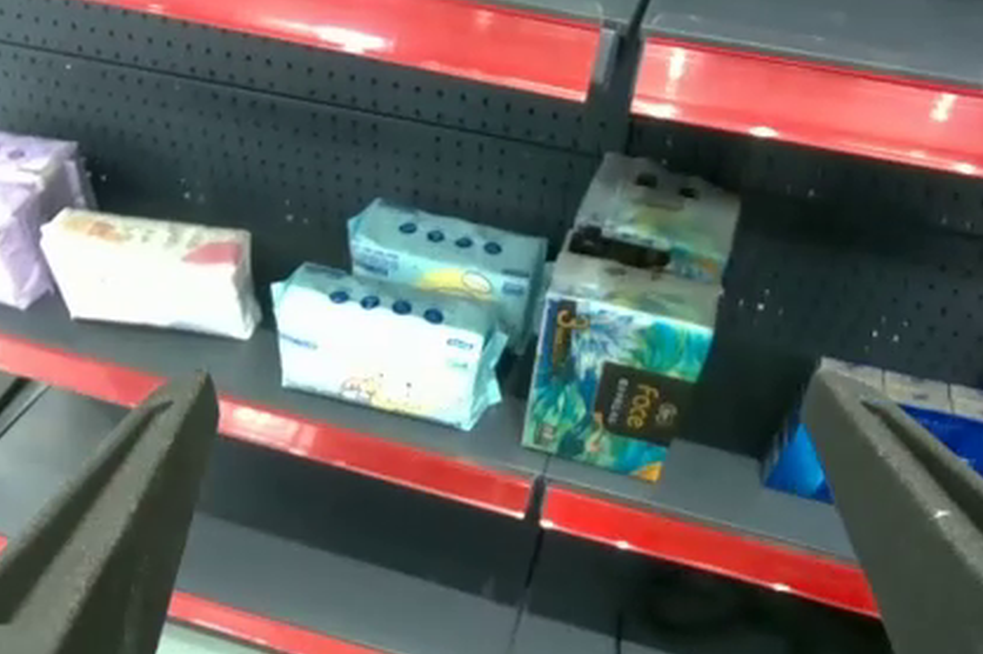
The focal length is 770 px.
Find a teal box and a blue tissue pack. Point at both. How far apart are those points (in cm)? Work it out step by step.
Teal box: at (629, 318), depth ≈ 59.2 cm
Blue tissue pack: at (393, 344), depth ≈ 69.9 cm
Gap in the image plane ≈ 19.1 cm
Depth gap = 69.9 - 59.2 = 10.7 cm
Straight-line distance = sqrt(gap in the image plane^2 + depth gap^2) = sqrt(19.1^2 + 10.7^2) = 21.9 cm
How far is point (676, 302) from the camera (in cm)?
59.4
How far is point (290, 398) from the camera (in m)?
0.758
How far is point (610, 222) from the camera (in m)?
0.651
